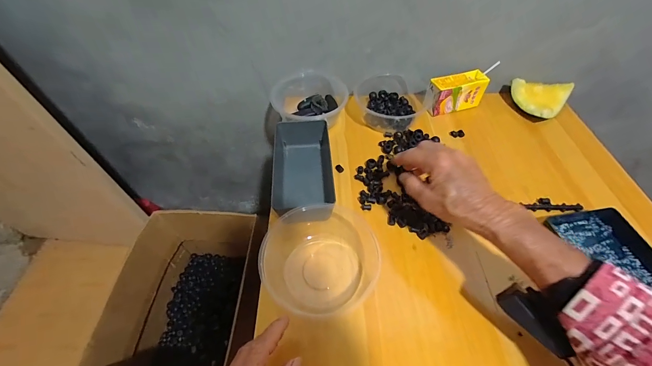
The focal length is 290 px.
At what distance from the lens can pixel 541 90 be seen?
59.0cm

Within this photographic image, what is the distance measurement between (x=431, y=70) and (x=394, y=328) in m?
0.492

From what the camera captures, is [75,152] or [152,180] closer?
[75,152]

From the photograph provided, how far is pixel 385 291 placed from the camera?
37.3 centimetres

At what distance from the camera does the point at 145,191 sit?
950mm

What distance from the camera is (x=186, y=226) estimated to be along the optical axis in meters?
0.815

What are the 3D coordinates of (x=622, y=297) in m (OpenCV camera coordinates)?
(0.236, 0.091, 0.230)

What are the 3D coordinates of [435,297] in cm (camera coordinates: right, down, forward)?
(13.9, 14.6, 36.8)

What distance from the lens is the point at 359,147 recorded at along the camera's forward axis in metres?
0.543

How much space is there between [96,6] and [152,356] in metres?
0.799

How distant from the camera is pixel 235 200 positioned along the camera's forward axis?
0.986 meters

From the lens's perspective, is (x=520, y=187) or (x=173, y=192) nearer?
(x=520, y=187)

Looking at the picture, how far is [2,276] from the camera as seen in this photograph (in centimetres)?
97.2

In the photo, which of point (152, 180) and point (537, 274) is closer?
point (537, 274)

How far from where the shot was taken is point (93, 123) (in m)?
0.725

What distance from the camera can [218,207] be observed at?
0.996m

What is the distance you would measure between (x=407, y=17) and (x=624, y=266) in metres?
0.499

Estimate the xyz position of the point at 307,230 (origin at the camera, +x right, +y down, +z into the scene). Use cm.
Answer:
(-2.7, 7.0, 42.7)

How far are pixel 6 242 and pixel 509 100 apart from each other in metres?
1.606

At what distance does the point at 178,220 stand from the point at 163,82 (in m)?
0.365

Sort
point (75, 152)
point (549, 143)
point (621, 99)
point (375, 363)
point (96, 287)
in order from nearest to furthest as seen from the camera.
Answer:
1. point (375, 363)
2. point (549, 143)
3. point (75, 152)
4. point (621, 99)
5. point (96, 287)

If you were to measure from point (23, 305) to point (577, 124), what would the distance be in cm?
148.2

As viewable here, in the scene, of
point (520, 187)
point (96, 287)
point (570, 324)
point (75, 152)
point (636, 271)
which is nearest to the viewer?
point (570, 324)
